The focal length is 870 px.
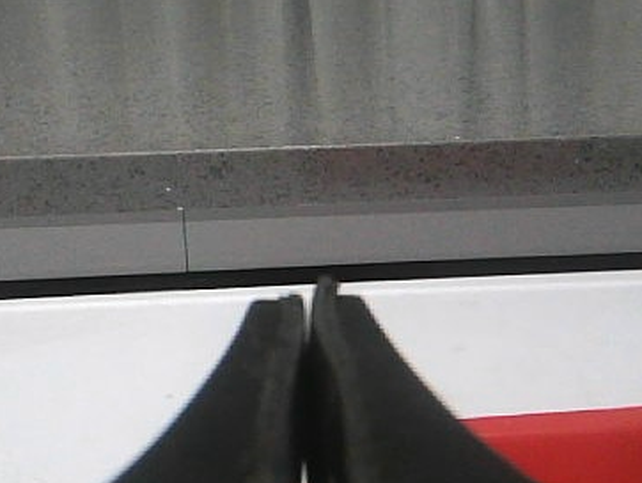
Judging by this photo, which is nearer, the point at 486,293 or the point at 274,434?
the point at 274,434

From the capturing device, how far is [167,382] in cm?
48.6

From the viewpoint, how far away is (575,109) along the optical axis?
1.998ft

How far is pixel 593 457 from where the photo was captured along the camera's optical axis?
396 mm

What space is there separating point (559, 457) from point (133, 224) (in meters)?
0.30

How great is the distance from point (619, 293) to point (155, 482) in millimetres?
535

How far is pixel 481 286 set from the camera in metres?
0.58

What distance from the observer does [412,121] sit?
0.59 m

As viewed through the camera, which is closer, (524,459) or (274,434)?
(274,434)

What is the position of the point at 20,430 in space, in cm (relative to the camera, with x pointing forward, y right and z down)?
(45.1, -15.2, 9.5)

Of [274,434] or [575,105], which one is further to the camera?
[575,105]

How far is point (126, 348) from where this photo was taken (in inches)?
20.37

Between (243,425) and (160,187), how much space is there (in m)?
0.47

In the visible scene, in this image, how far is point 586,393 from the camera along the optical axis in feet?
1.56

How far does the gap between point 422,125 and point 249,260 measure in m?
0.15

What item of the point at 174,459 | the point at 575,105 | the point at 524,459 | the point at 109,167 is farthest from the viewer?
the point at 575,105

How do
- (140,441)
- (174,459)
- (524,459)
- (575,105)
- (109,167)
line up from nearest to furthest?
(174,459)
(524,459)
(140,441)
(109,167)
(575,105)

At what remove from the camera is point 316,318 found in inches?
4.54

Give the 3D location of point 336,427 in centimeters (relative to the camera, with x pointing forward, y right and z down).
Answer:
(9.2, 0.2, 1.9)

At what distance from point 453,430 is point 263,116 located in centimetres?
52.9

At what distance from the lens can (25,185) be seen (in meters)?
0.54

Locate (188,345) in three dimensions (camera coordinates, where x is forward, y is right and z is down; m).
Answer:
(0.521, -0.078, 0.061)
